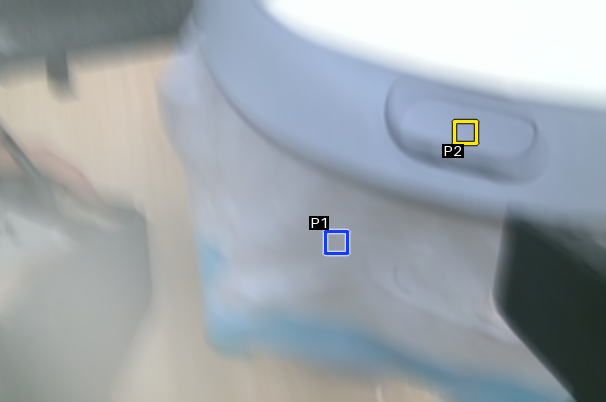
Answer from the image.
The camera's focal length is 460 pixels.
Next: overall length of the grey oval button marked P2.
About 4.1 centimeters
